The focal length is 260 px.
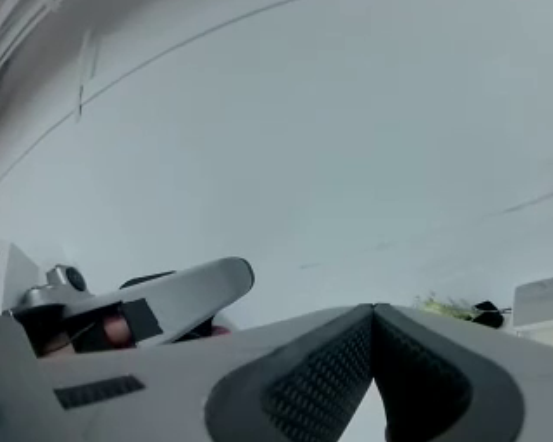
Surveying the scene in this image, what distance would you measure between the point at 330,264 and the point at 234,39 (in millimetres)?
1026

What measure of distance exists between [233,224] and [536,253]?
1100mm

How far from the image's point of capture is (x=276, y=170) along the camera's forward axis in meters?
0.953

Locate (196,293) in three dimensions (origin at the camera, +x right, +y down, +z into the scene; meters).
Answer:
(-0.046, 0.041, 0.155)

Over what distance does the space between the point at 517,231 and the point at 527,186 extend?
166 millimetres

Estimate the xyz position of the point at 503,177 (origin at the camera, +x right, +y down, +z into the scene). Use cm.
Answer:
(73.5, -12.3, 63.2)

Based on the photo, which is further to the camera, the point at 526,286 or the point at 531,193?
the point at 531,193

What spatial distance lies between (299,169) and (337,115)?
23.6cm

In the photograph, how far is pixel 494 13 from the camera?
580 millimetres

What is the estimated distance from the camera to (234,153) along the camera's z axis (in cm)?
102.1

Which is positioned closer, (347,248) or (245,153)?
(347,248)

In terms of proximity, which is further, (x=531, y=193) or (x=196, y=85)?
(x=196, y=85)

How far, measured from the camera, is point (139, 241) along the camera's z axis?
4.043 feet

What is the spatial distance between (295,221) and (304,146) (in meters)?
0.265

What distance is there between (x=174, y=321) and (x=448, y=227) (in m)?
0.828

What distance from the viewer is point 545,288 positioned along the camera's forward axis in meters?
0.462

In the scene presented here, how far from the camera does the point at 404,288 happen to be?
0.785 m

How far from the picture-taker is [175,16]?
119.0 cm

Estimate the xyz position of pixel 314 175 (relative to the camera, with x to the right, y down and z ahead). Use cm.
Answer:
(12.7, -15.4, 89.6)

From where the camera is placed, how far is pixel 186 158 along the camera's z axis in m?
1.116

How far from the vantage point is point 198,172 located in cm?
109.0
